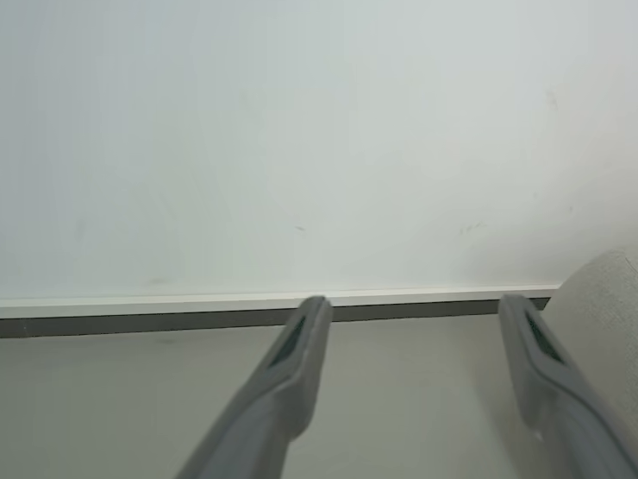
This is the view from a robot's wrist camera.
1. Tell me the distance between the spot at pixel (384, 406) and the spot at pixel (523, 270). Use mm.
393 millimetres
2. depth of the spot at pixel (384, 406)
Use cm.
63.2 centimetres
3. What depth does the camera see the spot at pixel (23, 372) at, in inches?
25.4 inches
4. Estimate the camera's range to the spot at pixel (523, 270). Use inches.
30.7 inches
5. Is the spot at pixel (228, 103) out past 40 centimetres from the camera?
Yes
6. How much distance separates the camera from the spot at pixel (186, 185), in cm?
60.0 centimetres
